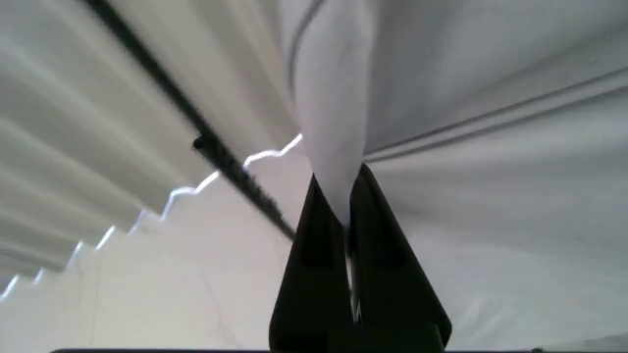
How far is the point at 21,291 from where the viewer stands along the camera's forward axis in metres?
1.332

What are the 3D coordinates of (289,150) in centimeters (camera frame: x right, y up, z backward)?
(-8.6, 11.4, -133.8)

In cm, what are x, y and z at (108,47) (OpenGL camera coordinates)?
(-54.9, 35.4, -84.7)

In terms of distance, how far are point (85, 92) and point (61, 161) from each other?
281mm

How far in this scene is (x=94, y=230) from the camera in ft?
4.294

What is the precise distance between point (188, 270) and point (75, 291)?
0.520m

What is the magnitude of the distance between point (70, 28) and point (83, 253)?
0.981 m

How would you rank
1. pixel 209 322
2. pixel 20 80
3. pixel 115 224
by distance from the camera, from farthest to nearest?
pixel 115 224 > pixel 209 322 > pixel 20 80

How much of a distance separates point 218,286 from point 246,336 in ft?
0.682

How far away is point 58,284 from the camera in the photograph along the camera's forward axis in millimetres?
1300

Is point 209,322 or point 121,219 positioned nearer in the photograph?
point 209,322

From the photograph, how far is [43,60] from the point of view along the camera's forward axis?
82.5cm

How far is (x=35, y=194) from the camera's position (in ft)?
3.561

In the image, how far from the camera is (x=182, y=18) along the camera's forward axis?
0.862 metres

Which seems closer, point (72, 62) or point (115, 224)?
point (72, 62)

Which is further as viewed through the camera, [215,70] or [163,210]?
[163,210]

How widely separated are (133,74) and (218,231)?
2.049 ft

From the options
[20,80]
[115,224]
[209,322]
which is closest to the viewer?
[20,80]

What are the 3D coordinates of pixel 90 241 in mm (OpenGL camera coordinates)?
(-944, -277, -1341)

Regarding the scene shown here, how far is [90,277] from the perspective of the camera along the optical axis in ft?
4.194

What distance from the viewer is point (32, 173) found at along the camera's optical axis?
102.9 centimetres

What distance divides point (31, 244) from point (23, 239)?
39mm

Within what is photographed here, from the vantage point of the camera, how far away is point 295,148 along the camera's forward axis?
133.8cm
